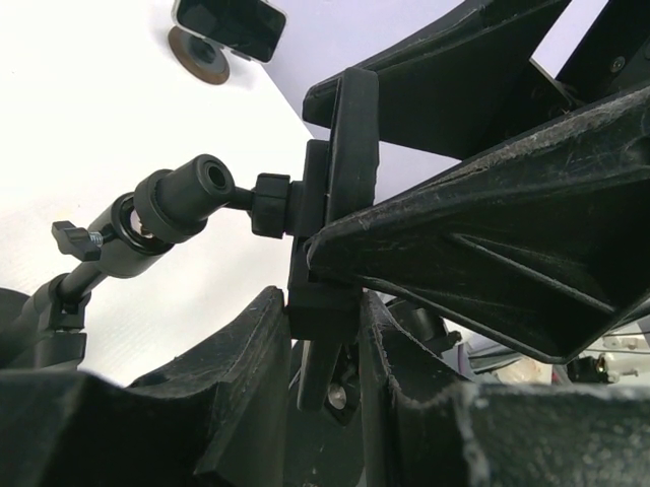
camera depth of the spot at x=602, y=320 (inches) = 4.5
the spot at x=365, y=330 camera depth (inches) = 4.5
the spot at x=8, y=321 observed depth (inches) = 12.2
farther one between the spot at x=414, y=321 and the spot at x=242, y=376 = spot at x=414, y=321
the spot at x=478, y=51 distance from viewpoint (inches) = 6.3
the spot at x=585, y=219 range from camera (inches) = 4.2
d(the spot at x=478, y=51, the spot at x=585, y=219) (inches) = 3.3
